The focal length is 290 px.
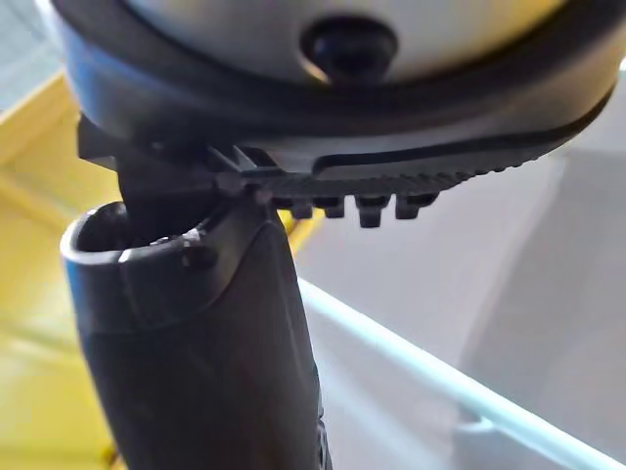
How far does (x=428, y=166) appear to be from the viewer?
0.07m

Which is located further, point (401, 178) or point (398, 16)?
point (401, 178)

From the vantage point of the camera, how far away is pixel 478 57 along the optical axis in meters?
0.05

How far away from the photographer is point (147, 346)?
0.06 meters

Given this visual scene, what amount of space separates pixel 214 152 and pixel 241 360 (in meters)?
0.05

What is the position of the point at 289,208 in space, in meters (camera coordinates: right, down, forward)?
(-0.009, -0.010, 0.093)

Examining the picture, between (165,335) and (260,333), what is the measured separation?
23 millimetres

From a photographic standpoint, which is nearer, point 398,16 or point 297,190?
point 398,16

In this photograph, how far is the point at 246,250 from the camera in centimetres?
7.0

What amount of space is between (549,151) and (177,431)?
0.11 meters

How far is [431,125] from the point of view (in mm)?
59

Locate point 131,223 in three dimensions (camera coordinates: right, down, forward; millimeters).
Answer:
(-44, -3, 70)

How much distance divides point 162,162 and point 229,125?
1.8 cm

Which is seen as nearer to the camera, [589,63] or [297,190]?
[589,63]

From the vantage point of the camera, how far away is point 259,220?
7.3 centimetres

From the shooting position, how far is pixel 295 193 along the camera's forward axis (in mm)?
81

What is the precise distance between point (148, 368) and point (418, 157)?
7.5cm

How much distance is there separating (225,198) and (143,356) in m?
0.04

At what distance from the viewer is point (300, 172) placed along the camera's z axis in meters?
0.07

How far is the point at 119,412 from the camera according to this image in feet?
0.22

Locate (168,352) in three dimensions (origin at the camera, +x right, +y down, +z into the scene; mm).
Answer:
(-32, 24, 63)
